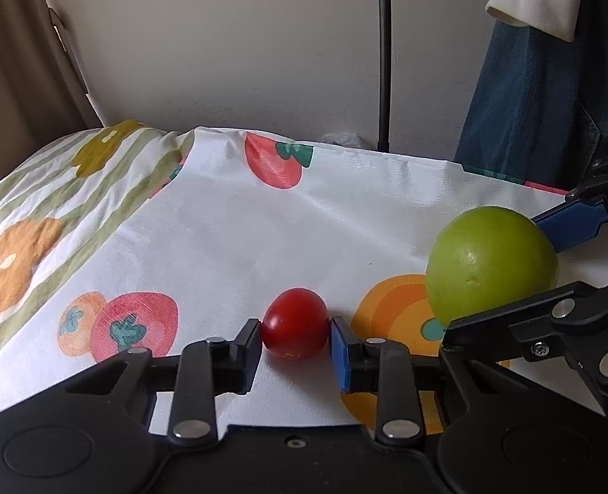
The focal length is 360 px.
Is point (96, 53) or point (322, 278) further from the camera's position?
point (96, 53)

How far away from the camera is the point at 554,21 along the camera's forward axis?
14.6cm

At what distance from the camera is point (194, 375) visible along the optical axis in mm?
84

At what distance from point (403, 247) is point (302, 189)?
3.18 inches

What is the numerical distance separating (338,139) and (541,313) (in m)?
0.71

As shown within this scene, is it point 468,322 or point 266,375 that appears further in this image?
point 266,375

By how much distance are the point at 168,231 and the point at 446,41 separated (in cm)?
57.0

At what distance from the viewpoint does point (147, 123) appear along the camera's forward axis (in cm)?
104.7

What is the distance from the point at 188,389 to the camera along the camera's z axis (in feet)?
0.25

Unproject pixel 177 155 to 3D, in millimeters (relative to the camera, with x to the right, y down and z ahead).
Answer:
(-245, -178, 641)

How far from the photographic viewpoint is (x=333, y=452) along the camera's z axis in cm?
5.4

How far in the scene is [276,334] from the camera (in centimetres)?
14.7

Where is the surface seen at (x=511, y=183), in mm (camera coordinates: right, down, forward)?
(97, -29, 143)

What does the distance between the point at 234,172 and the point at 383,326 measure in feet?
0.55

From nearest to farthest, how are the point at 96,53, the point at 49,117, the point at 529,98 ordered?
the point at 529,98 < the point at 96,53 < the point at 49,117

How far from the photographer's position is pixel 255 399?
0.15 metres

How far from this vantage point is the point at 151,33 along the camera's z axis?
76.1 centimetres

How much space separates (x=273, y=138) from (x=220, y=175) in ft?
0.17

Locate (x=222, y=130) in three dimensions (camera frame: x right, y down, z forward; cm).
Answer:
(-7.0, -10.1, 28.8)

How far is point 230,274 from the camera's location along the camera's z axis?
7.99 inches

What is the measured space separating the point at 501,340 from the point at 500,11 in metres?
0.22

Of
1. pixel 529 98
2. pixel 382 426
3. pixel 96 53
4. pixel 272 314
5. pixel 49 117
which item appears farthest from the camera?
pixel 49 117

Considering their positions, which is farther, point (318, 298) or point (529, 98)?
point (529, 98)
